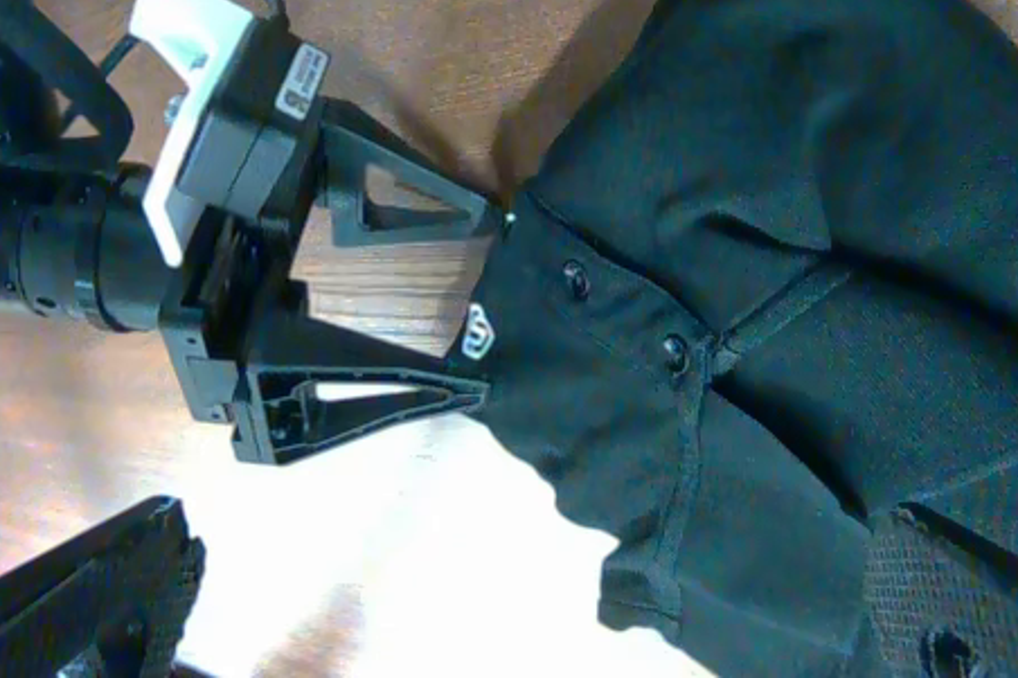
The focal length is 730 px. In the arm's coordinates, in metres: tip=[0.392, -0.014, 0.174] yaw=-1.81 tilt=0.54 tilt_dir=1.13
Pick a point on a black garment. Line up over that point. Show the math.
Black garment: at (836, 318)
Where the gripper would land: (777, 266)
Gap right in the image ≈ 0.018 m
Gap up in the image ≈ -0.010 m
Image right, in the arm's axes = (cos(yaw), sin(yaw)) = (cos(-1.81), sin(-1.81)) = (-0.237, -0.972)
Image up, in the arm's axes = (-sin(yaw), cos(yaw)) = (0.972, -0.237)
Move = gap right * image right + gap up * image up = 0.018 * (-0.237, -0.972) + (-0.010) * (0.972, -0.237) = (-0.014, -0.015) m
New position = tip + move = (0.392, -0.014) + (-0.014, -0.015) = (0.378, -0.029) m
Distance to move = sqrt((-0.014)^2 + (-0.015)^2) = 0.021 m
Lined up already (within 0.02 m)? 0.021 >= 0.02, so no
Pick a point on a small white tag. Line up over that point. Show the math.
Small white tag: at (309, 61)
Where the gripper would land: (777, 266)
Gap right in the image ≈ -0.121 m
Gap up in the image ≈ 0.054 m
Image right, in the arm's axes = (cos(yaw), sin(yaw)) = (cos(-1.81), sin(-1.81)) = (-0.237, -0.972)
Image up, in the arm's axes = (-sin(yaw), cos(yaw)) = (0.972, -0.237)
Move = gap right * image right + gap up * image up = -0.121 * (-0.237, -0.972) + 0.054 * (0.972, -0.237) = (0.081, 0.105) m
New position = tip + move = (0.392, -0.014) + (0.081, 0.105) = (0.473, 0.091) m
Distance to move = sqrt(0.081^2 + 0.105^2) = 0.133 m
Lined up already (within 0.02 m)? 0.133 >= 0.02, so no
